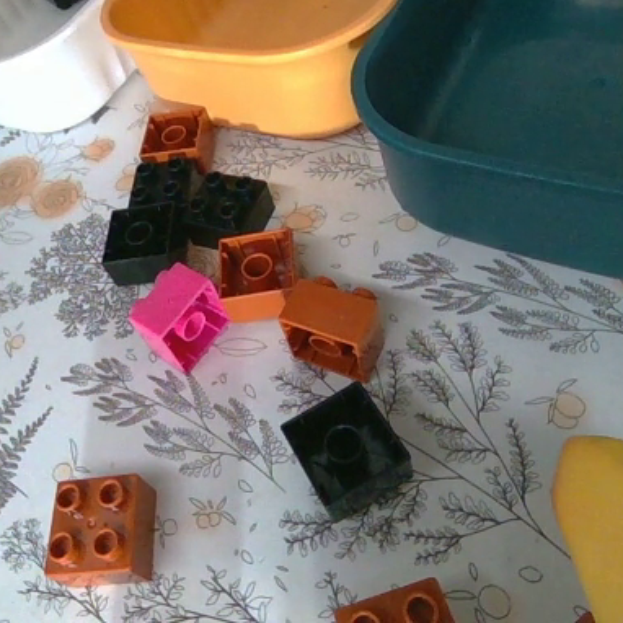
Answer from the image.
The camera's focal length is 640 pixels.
Estimate depth: the orange-brown brick near (101, 534).
21.0 cm
How wide is the orange-brown brick near (101, 534) where the fingers would close on it?
3.5 cm
